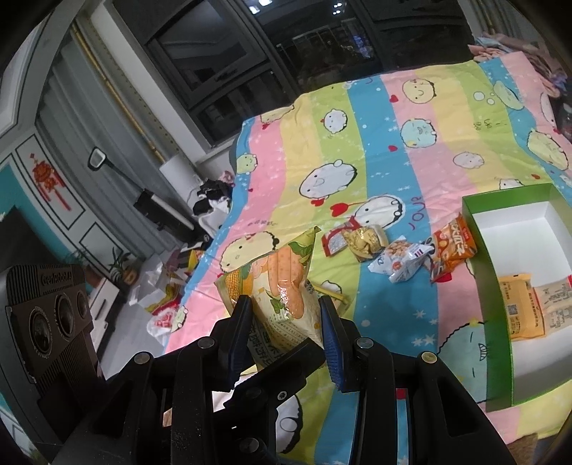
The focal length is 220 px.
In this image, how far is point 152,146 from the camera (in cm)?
112.7

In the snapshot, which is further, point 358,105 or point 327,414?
point 358,105

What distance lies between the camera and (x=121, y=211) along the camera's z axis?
1.63m

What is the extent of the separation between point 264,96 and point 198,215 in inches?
33.11

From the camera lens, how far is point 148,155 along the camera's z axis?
3.819 ft

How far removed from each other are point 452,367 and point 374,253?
0.653 ft

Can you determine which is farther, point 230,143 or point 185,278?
point 230,143

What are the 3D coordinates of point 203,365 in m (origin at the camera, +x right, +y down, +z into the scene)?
(-0.028, 0.042, 0.064)

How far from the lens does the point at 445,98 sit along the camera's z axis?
0.38m

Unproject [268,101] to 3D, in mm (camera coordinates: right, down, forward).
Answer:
(-93, -843, 1102)

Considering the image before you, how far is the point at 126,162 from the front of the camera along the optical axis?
1.24 metres

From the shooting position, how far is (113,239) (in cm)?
184.9

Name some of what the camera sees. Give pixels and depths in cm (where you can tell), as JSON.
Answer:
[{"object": "red packet", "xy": [336, 241], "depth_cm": 37.3}, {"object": "orange packet", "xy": [454, 247], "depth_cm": 21.6}, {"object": "green box", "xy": [490, 286]}, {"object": "striped sheet", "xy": [411, 143], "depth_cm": 47.7}, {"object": "golden packet", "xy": [365, 240], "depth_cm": 30.4}, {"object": "white-blue packet", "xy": [400, 263], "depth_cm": 25.3}]

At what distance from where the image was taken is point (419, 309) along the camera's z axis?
232mm

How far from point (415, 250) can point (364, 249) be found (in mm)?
82

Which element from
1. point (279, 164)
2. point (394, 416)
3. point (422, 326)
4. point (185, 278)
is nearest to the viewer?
point (394, 416)

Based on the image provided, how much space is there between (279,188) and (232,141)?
0.78m

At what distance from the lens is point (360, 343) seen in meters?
0.08
